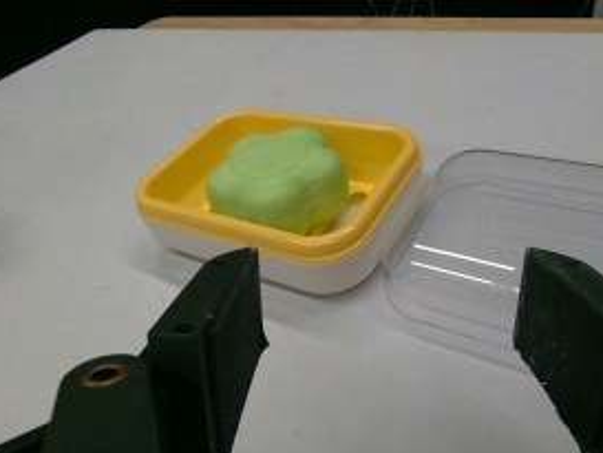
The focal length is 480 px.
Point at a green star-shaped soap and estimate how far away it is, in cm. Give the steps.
Location: (279, 184)
Endpoints: (208, 180), (345, 180)
Apparent size = 345 - 208 = 137 px
Physical size ≈ 6.2 cm
Distance = focal length * physical size / apparent size = 480 * 6.2 / 137 = 21.7 cm
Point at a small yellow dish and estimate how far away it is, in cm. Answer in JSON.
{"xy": [321, 261], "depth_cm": 19.1}
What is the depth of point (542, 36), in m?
0.36
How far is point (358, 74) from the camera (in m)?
0.37
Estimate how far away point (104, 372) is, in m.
0.07
